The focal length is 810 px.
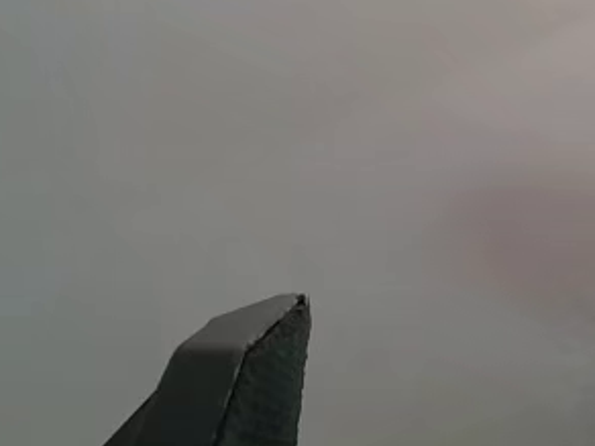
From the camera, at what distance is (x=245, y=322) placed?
0.292 ft

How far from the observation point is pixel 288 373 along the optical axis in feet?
0.307

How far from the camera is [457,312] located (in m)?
0.224

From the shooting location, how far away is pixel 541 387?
7.96 inches
